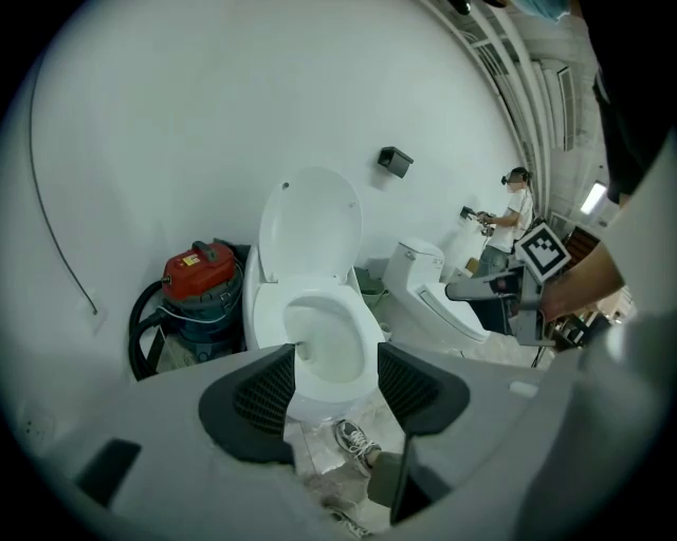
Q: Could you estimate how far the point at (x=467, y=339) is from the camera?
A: That's 64.1 cm.
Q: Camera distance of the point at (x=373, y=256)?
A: Maybe 120.6 cm.
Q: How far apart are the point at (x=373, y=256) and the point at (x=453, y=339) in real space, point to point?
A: About 76.8 cm apart.
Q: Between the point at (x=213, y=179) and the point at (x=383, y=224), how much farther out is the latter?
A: Approximately 50.3 cm.
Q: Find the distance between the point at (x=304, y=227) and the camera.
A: Close to 53.7 cm.
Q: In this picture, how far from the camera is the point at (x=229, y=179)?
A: Approximately 61.7 cm.
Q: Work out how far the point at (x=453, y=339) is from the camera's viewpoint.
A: Approximately 68.6 cm.
